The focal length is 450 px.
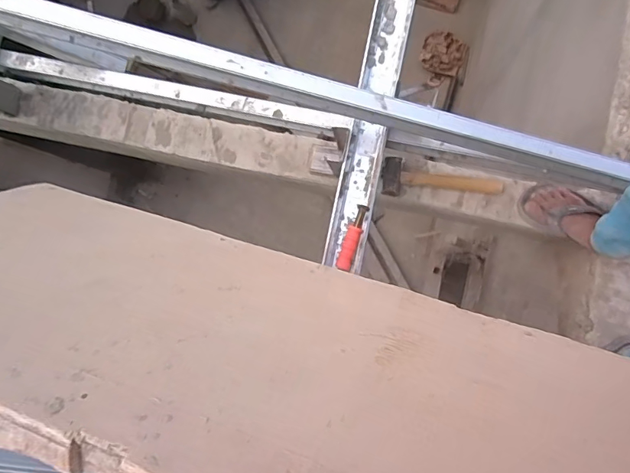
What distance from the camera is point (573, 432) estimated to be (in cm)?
36.6

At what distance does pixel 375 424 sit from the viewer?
1.135ft

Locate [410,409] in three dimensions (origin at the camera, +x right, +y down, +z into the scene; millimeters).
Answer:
(80, 144, 367)

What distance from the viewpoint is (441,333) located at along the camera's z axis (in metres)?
0.474

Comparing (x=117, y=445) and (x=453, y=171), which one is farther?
(x=453, y=171)

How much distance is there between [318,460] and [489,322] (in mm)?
283

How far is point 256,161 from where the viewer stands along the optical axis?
44.26 inches

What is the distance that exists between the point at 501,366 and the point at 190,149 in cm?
92.4

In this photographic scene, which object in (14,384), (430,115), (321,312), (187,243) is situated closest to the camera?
(14,384)

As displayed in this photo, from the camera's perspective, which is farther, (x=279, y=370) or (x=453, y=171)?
(x=453, y=171)

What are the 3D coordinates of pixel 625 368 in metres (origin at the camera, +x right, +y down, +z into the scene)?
(0.331, 0.141, 0.450)

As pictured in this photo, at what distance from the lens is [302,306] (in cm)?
49.3

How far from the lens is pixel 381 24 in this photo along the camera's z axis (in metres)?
0.926

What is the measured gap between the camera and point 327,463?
1.011 feet

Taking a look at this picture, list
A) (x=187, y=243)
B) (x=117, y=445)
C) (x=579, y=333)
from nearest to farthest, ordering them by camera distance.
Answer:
1. (x=117, y=445)
2. (x=187, y=243)
3. (x=579, y=333)

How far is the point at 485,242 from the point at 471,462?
194.7 centimetres

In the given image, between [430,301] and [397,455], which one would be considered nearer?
[397,455]

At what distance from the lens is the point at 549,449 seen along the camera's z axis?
345 mm

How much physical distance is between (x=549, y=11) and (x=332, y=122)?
4.652 ft

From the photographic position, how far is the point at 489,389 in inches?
15.89

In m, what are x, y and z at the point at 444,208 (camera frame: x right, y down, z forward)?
(0.315, -0.068, 1.059)

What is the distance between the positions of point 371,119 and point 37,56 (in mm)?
752

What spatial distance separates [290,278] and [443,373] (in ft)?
0.699
